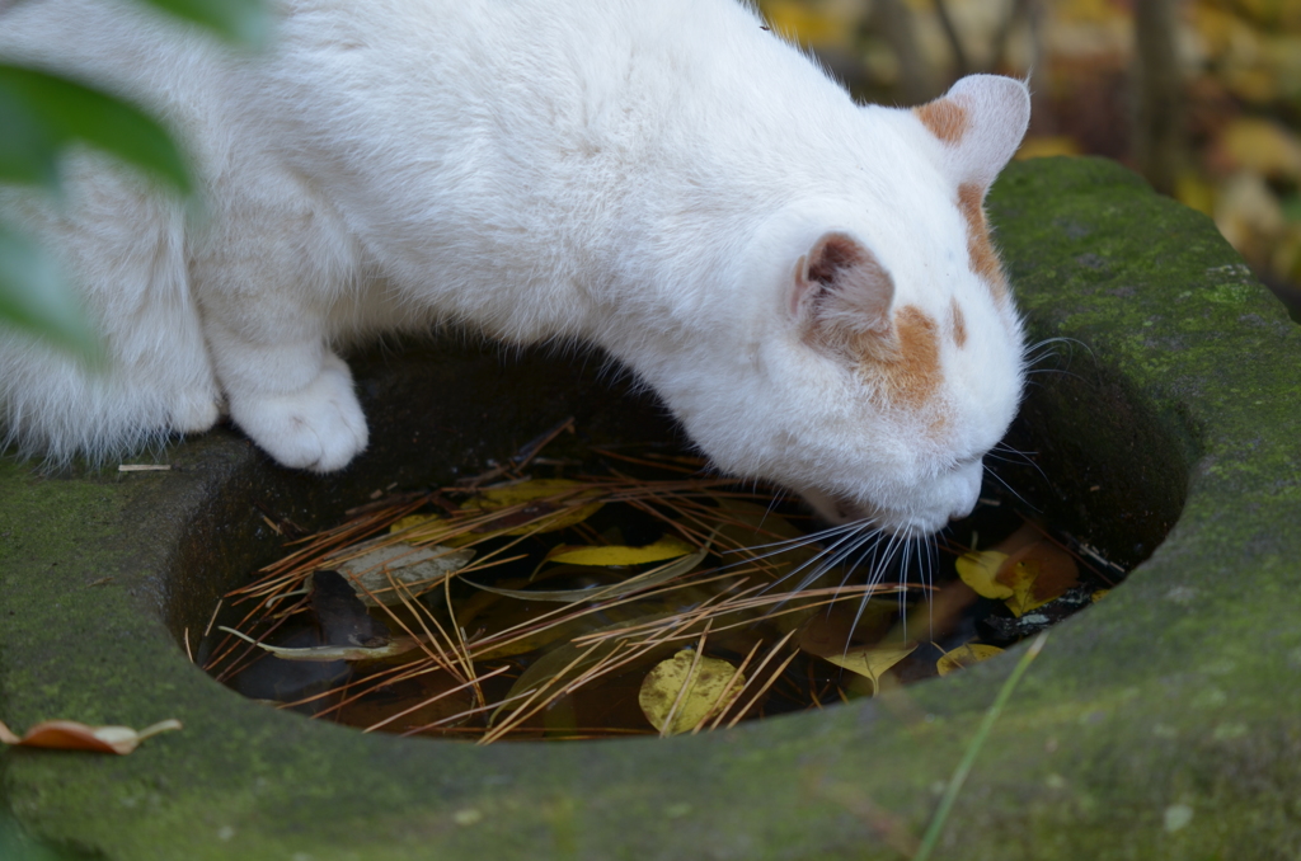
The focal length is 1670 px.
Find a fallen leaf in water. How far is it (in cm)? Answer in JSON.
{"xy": [607, 589], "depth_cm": 48.5}
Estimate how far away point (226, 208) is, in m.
0.453
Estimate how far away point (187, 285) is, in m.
0.472
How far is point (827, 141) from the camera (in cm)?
43.5
